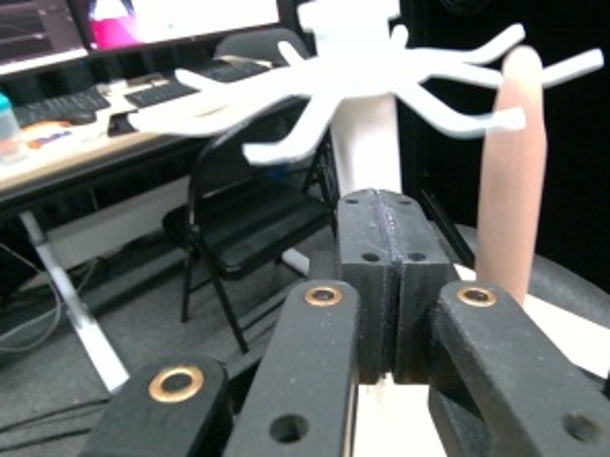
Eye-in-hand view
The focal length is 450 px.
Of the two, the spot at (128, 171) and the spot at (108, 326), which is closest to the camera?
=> spot at (128, 171)
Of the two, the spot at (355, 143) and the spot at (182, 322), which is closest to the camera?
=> spot at (355, 143)
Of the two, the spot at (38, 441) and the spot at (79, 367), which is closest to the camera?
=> spot at (38, 441)
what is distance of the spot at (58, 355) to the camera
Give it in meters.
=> 1.58
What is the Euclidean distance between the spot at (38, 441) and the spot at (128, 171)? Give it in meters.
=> 0.87
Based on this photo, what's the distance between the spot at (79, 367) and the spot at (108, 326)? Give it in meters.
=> 0.18
